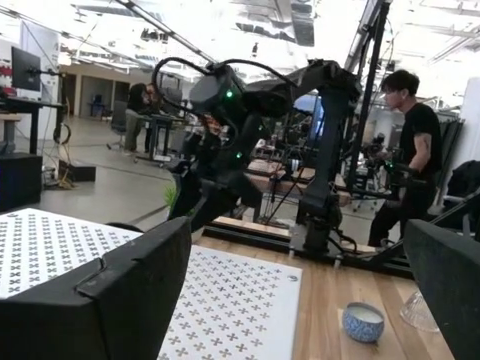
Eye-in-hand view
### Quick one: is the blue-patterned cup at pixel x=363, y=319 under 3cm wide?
No.

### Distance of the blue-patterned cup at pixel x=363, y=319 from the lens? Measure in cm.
47.7

